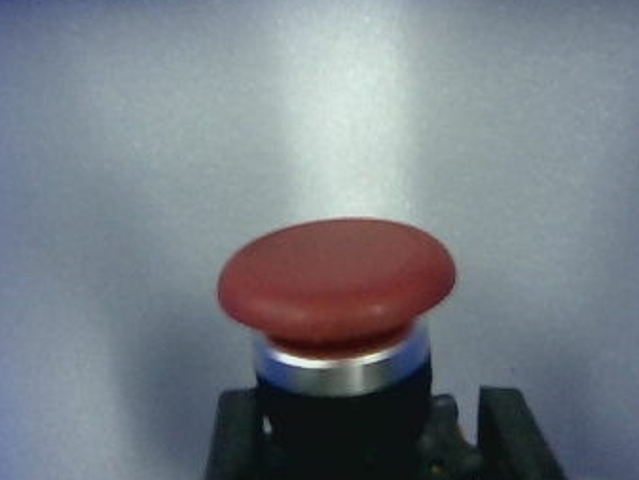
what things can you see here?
a red button with a metal collar, dark gripper fingers, a plain grey surface
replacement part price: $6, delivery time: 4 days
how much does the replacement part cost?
the replacement part costs $6.
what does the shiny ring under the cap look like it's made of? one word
metal
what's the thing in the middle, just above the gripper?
a red mushroom-shaped push button
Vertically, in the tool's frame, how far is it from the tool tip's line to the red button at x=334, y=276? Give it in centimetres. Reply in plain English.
Go 3.4 cm up.
